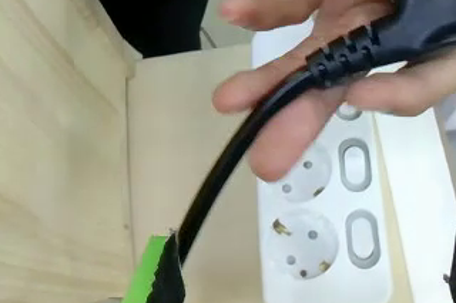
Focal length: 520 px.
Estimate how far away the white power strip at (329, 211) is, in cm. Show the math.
True size ≈ 6.7 cm
Edge pixels: (258, 219), (381, 206)
Size in pixels = √((381 - 258)² + (219 - 206)²) = 124 px
Distance = focal length × true size / size in pixels = 520 × 6.7 / 124 = 28.1 cm
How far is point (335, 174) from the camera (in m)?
0.28
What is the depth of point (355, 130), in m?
0.29
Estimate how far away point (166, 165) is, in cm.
32.1
